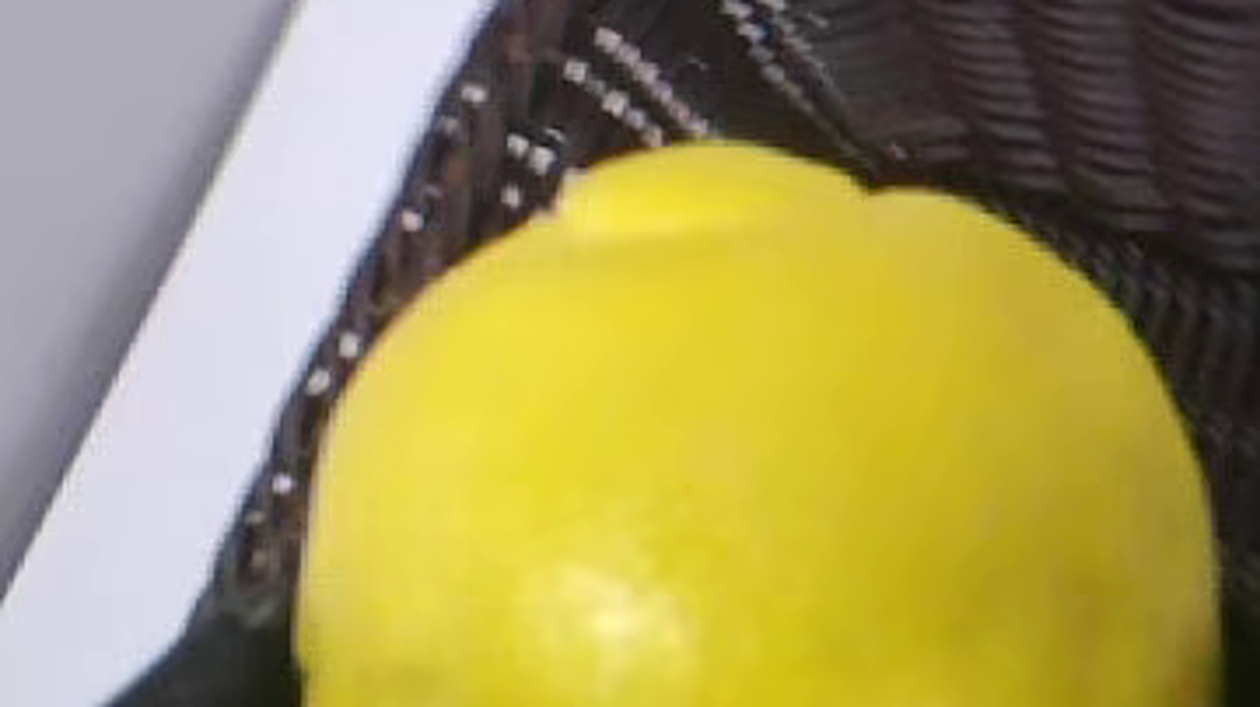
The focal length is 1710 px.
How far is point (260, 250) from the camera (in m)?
0.448
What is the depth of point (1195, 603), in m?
0.108
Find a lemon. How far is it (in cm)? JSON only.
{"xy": [764, 670], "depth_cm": 9.0}
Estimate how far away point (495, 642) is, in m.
0.093
